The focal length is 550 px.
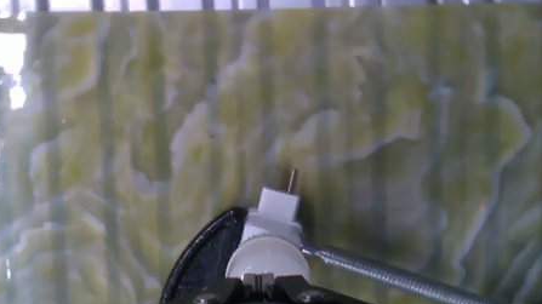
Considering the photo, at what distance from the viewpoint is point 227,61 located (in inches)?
15.54

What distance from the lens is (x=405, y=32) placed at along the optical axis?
389 mm

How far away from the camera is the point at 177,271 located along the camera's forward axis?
1.298ft

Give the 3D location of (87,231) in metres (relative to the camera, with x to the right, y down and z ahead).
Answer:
(-0.137, 0.060, 0.413)

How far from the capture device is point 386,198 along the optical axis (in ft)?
1.32

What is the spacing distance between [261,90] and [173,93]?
64mm

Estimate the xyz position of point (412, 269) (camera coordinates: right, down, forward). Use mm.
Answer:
(105, 87, 408)

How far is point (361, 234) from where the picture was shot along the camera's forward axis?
16.02 inches

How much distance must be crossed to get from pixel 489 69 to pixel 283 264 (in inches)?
8.21

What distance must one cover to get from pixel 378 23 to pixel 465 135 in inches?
3.99

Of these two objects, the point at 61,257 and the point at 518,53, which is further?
the point at 61,257

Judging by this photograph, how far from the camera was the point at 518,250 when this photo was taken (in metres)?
0.40

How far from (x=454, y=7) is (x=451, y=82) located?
0.174 ft

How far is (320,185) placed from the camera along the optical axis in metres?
0.40

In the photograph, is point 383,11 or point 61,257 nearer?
point 383,11

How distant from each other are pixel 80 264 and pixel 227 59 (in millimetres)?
190

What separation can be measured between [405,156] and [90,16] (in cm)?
25.0

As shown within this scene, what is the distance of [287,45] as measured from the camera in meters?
0.39

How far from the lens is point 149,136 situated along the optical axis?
403 mm

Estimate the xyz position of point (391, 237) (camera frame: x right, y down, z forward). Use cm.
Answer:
(8.8, 6.3, 40.6)
